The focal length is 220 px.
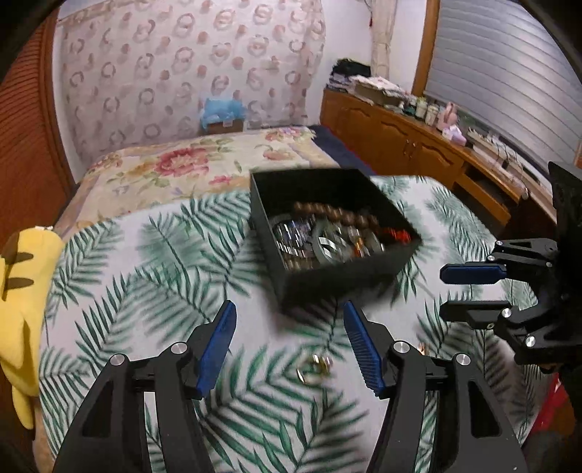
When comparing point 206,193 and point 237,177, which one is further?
point 237,177

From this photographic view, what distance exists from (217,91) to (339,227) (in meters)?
1.935

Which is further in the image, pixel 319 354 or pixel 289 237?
pixel 289 237

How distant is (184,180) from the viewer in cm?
80.3

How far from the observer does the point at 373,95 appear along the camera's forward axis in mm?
1341

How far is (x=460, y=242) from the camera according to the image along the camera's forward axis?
0.271 m

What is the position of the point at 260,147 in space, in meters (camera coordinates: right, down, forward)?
(-0.155, -0.521, 1.072)

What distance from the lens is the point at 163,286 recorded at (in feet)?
0.591

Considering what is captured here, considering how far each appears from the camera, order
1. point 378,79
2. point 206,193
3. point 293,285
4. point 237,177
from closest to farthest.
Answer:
point 293,285 < point 206,193 < point 237,177 < point 378,79

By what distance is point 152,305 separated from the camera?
166 millimetres

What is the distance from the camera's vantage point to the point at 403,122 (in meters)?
1.199

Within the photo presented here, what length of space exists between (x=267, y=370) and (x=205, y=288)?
0.292 feet

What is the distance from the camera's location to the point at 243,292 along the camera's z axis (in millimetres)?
188

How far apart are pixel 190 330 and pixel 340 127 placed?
2.065 meters

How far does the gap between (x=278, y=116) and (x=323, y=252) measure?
6.699 feet

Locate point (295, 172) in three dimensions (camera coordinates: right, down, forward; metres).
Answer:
(0.005, -0.080, 0.229)

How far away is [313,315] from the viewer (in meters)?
0.180

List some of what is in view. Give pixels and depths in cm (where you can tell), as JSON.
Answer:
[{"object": "palm-leaf cloth", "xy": [146, 291], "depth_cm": 17.4}, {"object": "floral quilt", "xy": [188, 164], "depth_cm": 89.8}, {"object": "black open box", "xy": [349, 274], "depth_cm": 16.6}, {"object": "wooden cabinet", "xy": [418, 146], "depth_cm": 115.9}, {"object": "yellow plush toy", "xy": [22, 291]}]
